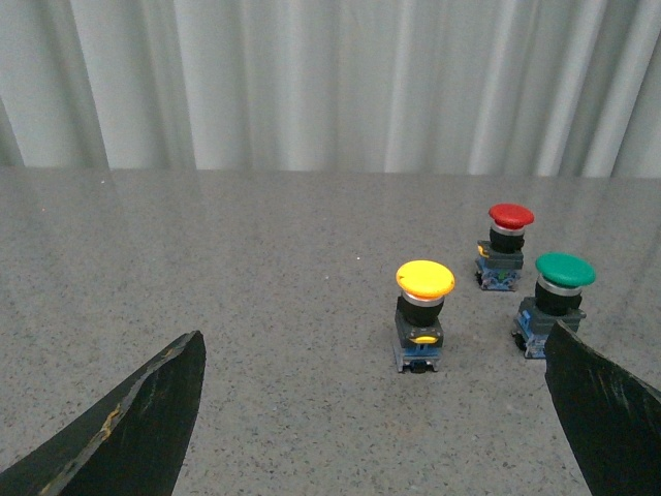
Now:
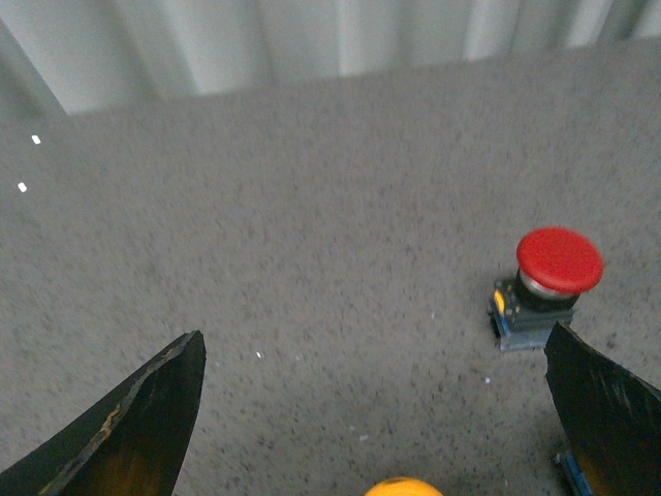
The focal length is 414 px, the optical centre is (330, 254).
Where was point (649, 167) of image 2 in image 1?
[585, 228]
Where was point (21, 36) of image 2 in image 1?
[192, 119]
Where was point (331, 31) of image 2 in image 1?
[382, 142]
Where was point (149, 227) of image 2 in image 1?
[255, 223]
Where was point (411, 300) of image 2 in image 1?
hidden
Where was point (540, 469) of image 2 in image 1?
[504, 335]
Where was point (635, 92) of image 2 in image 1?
[580, 197]
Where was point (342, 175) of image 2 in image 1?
[384, 213]
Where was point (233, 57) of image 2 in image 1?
[316, 150]
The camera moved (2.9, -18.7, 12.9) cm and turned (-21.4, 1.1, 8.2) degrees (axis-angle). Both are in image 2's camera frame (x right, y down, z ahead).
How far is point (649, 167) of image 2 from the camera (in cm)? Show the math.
Match in image 1: (585, 228)
Lens distortion: small
With the camera's turn undone = (585, 228) rotated by (21.4, -1.1, -8.2) degrees = (585, 21)
Shift in y = 21 - 167 = -146 px
Pixels from centre = 21 - 254 = -233 px
Depth = (focal length · move down - pixels from centre · move ahead) / shift = (414 · (-18.7) - (-233) · 12.9) / (-146) = (-7741.8 - (-3005.7)) / (-146) = -4736.1 / (-146) = 32.4 cm
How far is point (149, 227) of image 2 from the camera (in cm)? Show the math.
Match in image 1: (255, 223)
Lens distortion: small
With the camera's turn undone = (255, 223) rotated by (21.4, -1.1, -8.2) degrees = (223, 69)
Shift in y = 69 - 227 = -158 px
Pixels from centre = 69 - 254 = -185 px
Depth = (focal length · move down - pixels from centre · move ahead) / shift = (414 · (-18.7) - (-185) · 12.9) / (-158) = (-7741.8 - (-2386.5)) / (-158) = -5355.3 / (-158) = 33.9 cm
